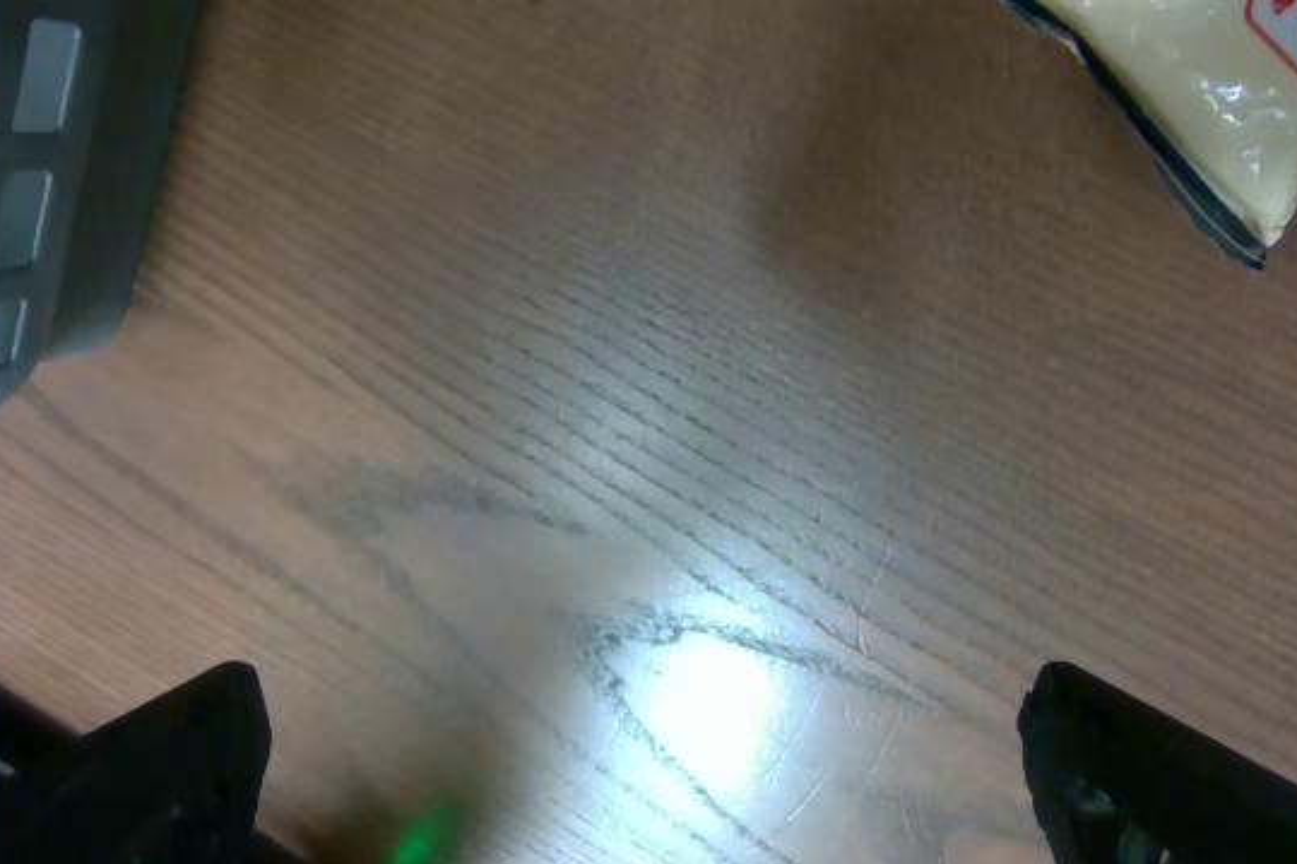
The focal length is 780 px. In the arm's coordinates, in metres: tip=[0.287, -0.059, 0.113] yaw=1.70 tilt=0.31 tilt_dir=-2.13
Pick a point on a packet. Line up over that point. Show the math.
Packet: at (1252, 83)
Where the gripper would land: (743, 442)
Gap right in the picture ≈ 0.087 m
Gap up in the picture ≈ 0.082 m
Picture right, in the arm's axes = (cos(yaw), sin(yaw)) = (cos(1.70), sin(1.70)) = (-0.129, 0.992)
Picture up, in the arm's axes = (-sin(yaw), cos(yaw)) = (-0.992, -0.129)
Move = gap right × picture right + gap up × picture up = 0.087 × (-0.129, 0.992) + 0.082 × (-0.992, -0.129) = (-0.093, 0.076) m
New position = tip + move = (0.287, -0.059) + (-0.093, 0.076) = (0.194, 0.017) m
Length of the move = √((-0.093)² + 0.076²) = 0.120 m
Lined up before moving (within 0.02 m)? 0.120 ≥ 0.02, so no
